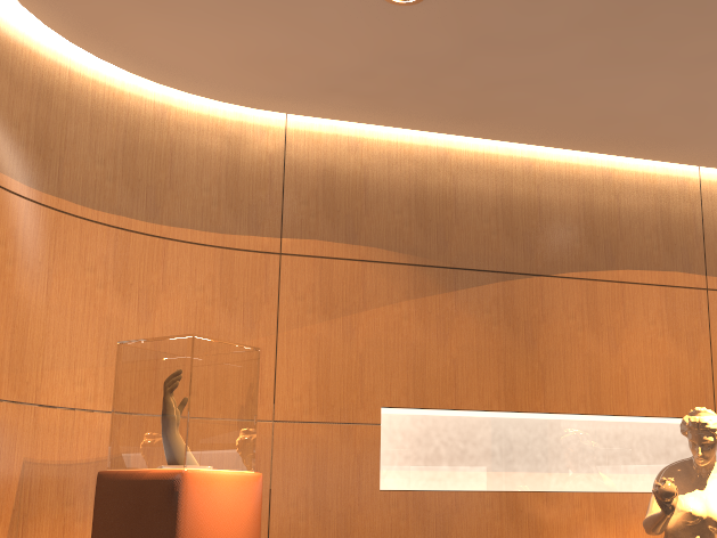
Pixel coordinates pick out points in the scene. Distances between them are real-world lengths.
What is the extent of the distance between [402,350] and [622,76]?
174 cm

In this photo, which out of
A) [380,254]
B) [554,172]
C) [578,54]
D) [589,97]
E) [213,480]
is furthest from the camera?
[554,172]

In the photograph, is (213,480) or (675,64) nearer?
(213,480)

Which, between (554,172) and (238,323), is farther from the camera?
(554,172)

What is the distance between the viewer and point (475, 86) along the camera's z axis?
4768 millimetres

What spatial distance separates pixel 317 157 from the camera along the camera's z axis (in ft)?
17.3

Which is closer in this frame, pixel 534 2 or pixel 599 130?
pixel 534 2

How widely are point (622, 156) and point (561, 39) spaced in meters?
1.57

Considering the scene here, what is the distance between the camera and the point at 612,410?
5.40 meters

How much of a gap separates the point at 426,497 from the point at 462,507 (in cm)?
19

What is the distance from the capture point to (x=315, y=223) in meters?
5.20

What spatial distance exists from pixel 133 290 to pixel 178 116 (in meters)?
0.91

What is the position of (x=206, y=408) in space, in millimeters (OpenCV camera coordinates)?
(-572, 530, 3913)

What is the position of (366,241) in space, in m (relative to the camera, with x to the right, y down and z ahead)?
(0.04, -0.15, 5.25)

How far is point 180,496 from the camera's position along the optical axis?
12.2 ft

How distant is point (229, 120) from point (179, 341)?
162 centimetres

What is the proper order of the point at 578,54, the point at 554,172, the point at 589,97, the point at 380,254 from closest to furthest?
the point at 578,54 → the point at 589,97 → the point at 380,254 → the point at 554,172

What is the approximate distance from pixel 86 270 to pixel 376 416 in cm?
156

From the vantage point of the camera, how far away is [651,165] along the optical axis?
5.80 m

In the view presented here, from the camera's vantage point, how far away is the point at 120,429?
4.00 m

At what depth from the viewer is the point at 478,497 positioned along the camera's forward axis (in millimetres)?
5102

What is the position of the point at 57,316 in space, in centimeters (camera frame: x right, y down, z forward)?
(-127, 20, 440)

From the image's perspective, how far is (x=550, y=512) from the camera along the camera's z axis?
5181mm
